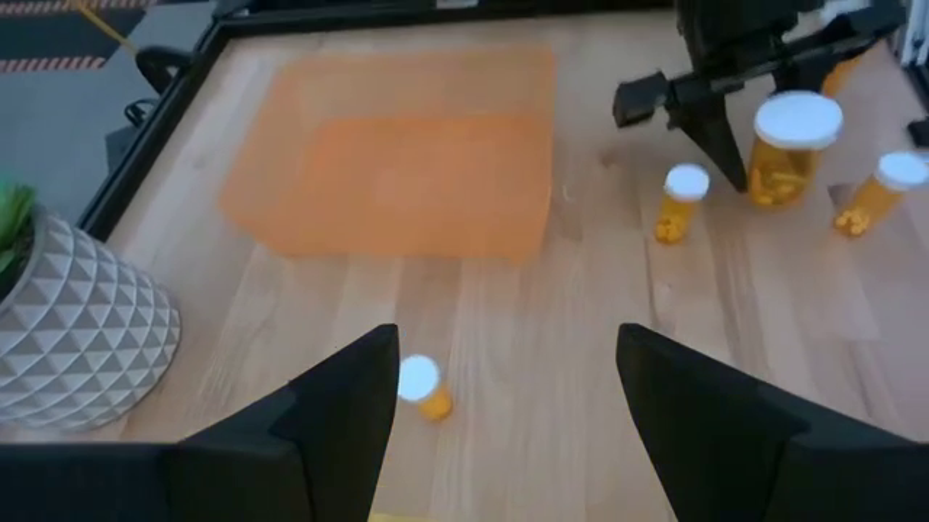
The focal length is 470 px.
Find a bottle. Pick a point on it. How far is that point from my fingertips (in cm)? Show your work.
Where the fingertips would meet: pixel (511, 347), depth ≈ 11.0 cm
Bottle: pixel (799, 118), depth ≈ 28.5 cm
Ahead = object depth − fingertip depth = 28.5 − 11.0 = 17.5 cm
Right of the fingertips ≈ 19.3 cm
Down from the fingertips ≈ -10.9 cm
Straight-line distance = √(ahead² + right² + down²) = √(17.5² + 19.3² + (-10.9)²) = 28.2 cm
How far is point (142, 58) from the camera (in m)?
0.554
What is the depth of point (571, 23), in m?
0.519
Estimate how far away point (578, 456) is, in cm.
28.8
